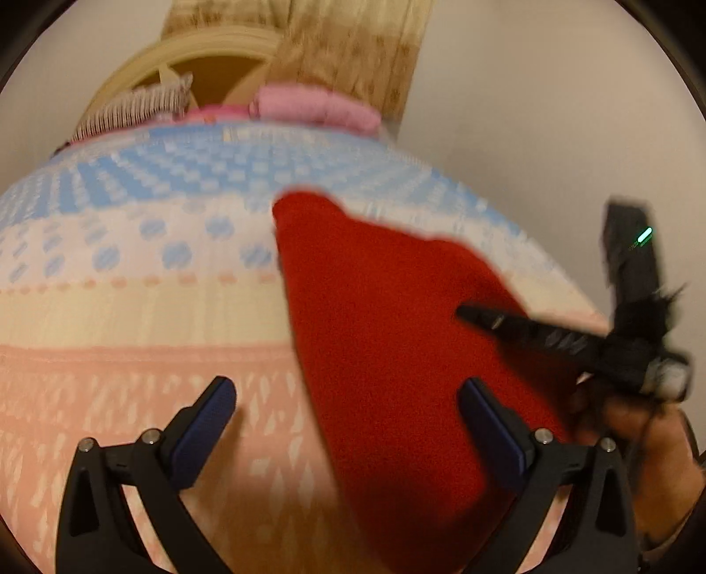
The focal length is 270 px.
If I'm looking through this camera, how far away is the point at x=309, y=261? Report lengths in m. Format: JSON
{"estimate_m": 0.18}
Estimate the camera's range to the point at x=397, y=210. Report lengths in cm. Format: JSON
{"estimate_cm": 37}
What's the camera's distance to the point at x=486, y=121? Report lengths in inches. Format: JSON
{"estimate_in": 50}
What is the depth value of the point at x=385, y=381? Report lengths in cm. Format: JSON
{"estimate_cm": 12}
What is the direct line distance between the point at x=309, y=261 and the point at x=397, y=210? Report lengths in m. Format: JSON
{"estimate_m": 0.24}
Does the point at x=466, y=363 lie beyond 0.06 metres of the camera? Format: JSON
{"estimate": true}
